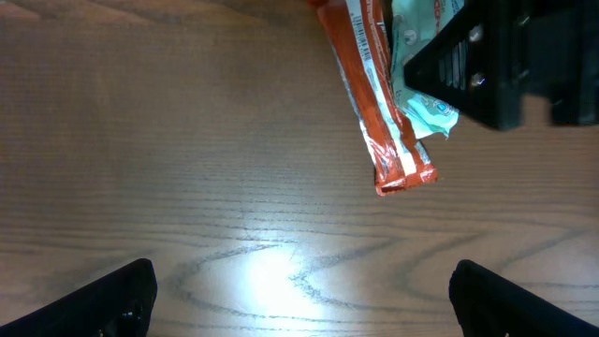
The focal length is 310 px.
1. Camera-to-pixel (x=450, y=187) range?
278mm
2. Guess how far pixel (x=188, y=71) is from the lens.
232mm
3. Measure how far pixel (x=310, y=242) and pixel (x=188, y=71) are from each other.
174mm
4. Give me the direct distance from pixel (x=450, y=187) to pixel (x=89, y=172).
307mm
5. How far would I have to move to get from pixel (x=38, y=170) to pixel (x=420, y=235) in a straight line?
325mm
